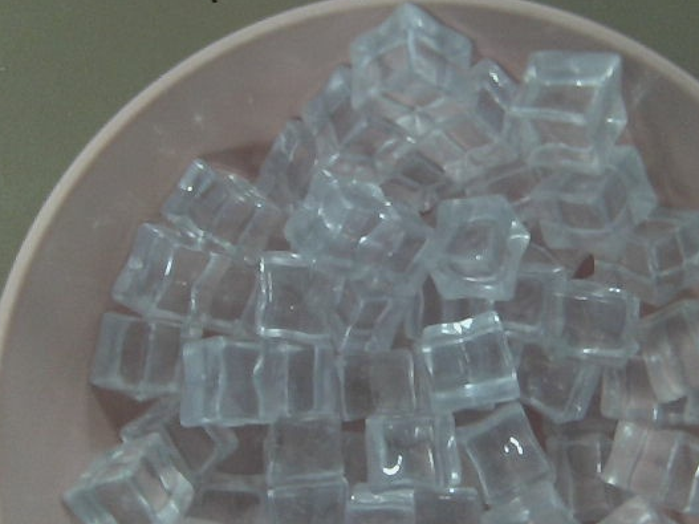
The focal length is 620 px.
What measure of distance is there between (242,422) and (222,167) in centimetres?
8.3

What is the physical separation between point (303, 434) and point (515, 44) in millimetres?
134

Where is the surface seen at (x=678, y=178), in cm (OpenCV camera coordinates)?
(10.0, -2.5, 18.4)

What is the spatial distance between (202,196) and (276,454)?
0.276 feet

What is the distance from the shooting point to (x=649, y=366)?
19.1 centimetres

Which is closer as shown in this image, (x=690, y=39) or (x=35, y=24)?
(x=690, y=39)

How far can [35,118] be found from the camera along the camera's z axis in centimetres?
25.8

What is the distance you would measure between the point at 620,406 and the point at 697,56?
14.5cm

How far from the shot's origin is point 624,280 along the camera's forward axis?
19.2 centimetres

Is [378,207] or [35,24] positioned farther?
[35,24]

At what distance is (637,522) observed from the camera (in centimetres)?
18.1

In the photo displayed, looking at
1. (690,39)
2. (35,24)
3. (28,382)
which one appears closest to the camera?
(28,382)

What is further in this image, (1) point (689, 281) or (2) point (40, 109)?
(2) point (40, 109)

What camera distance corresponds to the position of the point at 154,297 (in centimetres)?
19.5

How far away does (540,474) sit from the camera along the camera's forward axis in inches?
7.25

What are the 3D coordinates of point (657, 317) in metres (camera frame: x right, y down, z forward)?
(0.097, 0.018, 0.191)

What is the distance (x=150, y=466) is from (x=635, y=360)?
15.6 cm

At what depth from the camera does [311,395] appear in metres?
0.192

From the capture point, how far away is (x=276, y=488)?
19.1 cm

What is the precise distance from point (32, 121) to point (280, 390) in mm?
159

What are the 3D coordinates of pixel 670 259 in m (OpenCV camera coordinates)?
(0.099, -0.001, 0.187)

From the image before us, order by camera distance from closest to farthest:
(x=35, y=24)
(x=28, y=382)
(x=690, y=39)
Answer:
(x=28, y=382), (x=690, y=39), (x=35, y=24)

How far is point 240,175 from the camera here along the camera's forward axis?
20.9 centimetres
